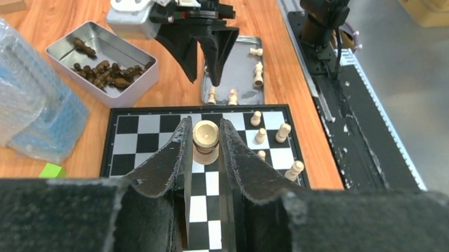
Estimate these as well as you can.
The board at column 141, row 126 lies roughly 365 mm from the fingertips.
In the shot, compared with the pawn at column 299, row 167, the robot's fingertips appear higher.
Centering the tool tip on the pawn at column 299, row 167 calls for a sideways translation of 127 mm right.
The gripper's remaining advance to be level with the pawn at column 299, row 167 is 97 mm.
